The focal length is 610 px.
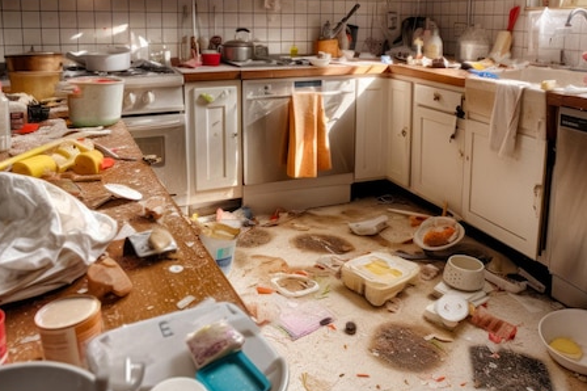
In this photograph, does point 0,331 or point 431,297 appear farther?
point 431,297

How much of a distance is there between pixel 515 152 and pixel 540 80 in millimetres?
716

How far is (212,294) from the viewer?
1004 mm

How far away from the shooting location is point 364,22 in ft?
14.1

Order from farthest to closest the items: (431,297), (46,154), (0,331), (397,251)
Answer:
1. (397,251)
2. (431,297)
3. (46,154)
4. (0,331)

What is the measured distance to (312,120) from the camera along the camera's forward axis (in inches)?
141

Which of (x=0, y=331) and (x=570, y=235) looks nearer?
(x=0, y=331)

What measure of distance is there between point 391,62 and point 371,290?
1.81 metres

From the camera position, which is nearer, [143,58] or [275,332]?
[275,332]

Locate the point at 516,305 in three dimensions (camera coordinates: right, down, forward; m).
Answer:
(0.96, 0.47, 2.59)

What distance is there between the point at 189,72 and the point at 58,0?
967 millimetres

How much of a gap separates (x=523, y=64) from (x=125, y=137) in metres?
2.34

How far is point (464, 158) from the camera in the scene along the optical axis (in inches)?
125

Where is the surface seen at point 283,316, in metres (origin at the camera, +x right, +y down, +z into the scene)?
(-0.04, 0.50, 2.50)

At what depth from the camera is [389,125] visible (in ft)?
12.8

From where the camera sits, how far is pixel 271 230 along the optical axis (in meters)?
3.48

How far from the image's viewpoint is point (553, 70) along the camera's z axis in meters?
3.13

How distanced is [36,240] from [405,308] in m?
1.86

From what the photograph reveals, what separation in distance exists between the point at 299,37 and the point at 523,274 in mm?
2232

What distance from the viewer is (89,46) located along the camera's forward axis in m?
3.68

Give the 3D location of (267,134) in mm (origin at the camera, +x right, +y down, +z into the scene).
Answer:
(-151, -364, 3604)

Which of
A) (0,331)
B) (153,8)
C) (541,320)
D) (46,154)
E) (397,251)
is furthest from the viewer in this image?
(153,8)

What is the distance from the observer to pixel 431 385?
6.72 ft
